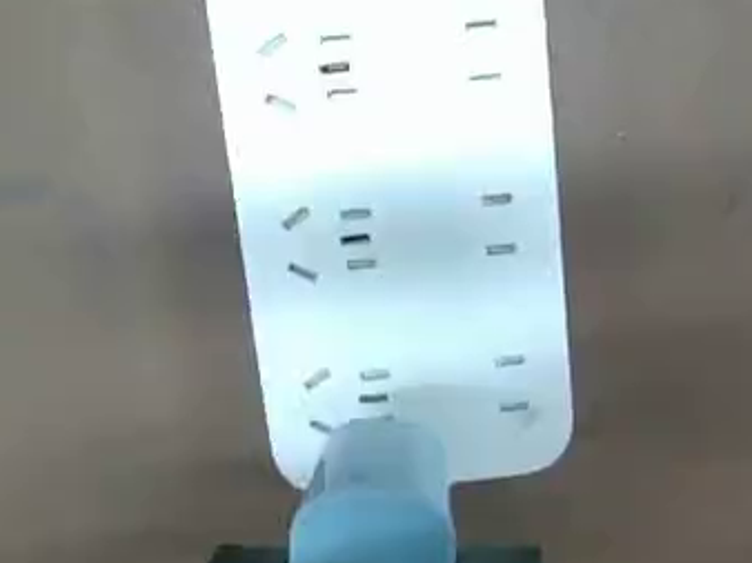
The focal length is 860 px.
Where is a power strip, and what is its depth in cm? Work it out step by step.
Position in the image: (374, 112)
Edges: (225, 137), (549, 111)
Size in pixels = √((549 − 225)² + (137 − 111)²) = 325 px
Actual size ≈ 7.9 cm
Depth = focal length × actual size / size in pixels = 860 × 7.9 / 325 = 20.9 cm
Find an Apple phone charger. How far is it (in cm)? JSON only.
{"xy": [368, 548], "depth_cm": 13.2}
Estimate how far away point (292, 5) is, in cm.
20.3
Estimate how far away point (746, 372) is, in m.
0.250
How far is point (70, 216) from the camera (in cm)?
23.3
